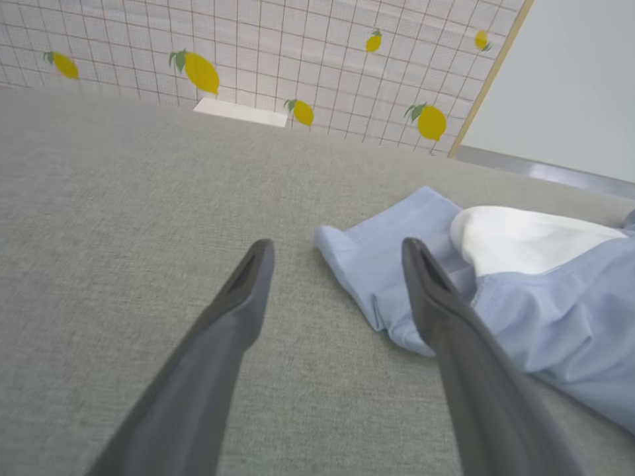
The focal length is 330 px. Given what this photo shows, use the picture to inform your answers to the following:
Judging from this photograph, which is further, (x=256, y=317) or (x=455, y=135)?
(x=455, y=135)

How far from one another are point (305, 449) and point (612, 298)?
0.669ft

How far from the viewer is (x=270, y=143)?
1.037 feet

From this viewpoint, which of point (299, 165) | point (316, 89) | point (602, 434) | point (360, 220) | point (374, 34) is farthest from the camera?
point (316, 89)

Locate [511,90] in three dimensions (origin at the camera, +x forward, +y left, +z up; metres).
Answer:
(0.932, -0.584, 0.444)

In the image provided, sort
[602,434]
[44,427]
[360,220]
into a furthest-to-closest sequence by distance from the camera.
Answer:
[360,220], [602,434], [44,427]

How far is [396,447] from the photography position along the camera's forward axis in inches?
5.78

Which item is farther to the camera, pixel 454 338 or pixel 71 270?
pixel 71 270

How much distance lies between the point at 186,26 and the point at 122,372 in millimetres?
797

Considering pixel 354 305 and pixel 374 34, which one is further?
pixel 374 34

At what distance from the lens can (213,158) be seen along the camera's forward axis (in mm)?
275

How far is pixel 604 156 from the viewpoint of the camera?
1.071 meters

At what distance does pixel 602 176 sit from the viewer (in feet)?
3.715

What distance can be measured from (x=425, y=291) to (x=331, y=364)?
0.319 feet

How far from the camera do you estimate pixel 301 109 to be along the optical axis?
0.827 m

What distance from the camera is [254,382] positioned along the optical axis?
0.508 ft

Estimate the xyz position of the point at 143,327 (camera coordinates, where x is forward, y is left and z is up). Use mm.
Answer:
(163, 87, -45)

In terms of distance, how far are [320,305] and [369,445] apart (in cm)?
7.3

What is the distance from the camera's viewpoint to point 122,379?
0.146m

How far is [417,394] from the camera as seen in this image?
0.164m

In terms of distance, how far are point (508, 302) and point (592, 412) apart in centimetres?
8.5

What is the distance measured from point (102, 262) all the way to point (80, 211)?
0.050m

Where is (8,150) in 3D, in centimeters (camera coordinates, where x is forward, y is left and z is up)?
(24.3, 24.0, 6.8)
